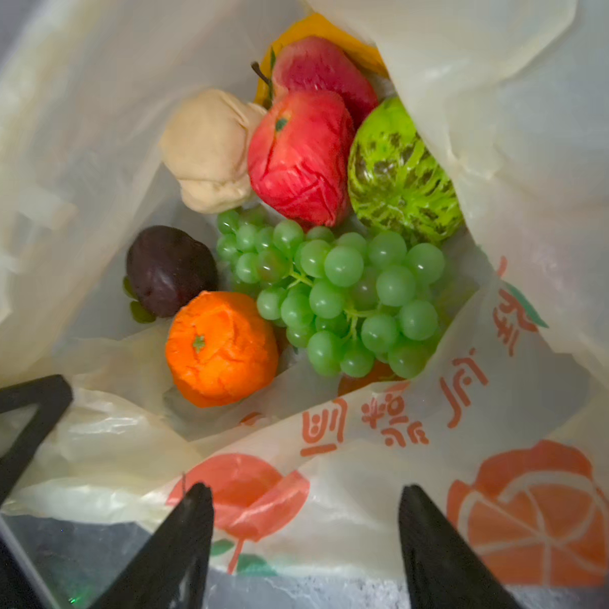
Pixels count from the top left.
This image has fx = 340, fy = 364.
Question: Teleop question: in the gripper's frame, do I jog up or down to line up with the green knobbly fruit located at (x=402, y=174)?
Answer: up

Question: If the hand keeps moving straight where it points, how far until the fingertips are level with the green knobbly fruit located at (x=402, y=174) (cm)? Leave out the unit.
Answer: 10.3

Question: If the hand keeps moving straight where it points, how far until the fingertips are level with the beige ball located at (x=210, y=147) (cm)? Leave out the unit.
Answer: 15.1

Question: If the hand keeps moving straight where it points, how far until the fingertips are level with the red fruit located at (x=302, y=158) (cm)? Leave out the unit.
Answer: 12.6

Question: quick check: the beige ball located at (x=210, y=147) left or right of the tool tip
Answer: left

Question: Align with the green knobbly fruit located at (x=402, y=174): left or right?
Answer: right

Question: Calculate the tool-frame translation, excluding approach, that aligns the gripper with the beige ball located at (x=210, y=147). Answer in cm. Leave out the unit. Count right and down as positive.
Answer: [-5.4, -7.5]

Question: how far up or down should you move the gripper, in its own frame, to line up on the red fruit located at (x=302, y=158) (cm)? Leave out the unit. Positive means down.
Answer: -7.1

